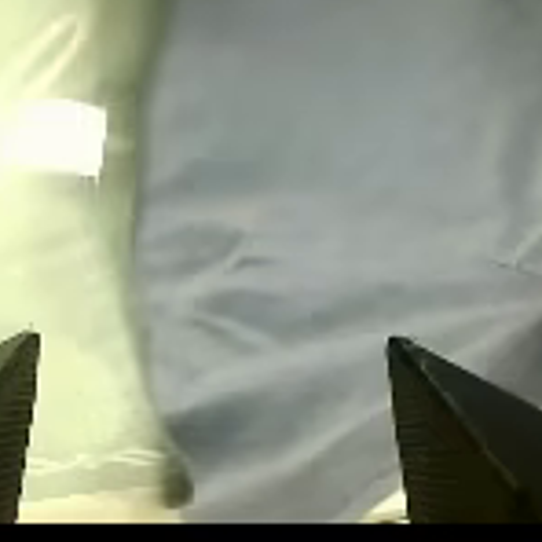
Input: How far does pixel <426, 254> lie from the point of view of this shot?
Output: 28.3cm.
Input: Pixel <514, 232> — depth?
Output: 29.7cm.
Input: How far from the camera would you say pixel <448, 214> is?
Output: 27.0cm.
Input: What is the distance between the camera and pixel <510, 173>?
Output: 26.8cm.
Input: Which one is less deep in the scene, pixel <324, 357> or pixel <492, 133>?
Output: Pixel <492, 133>.
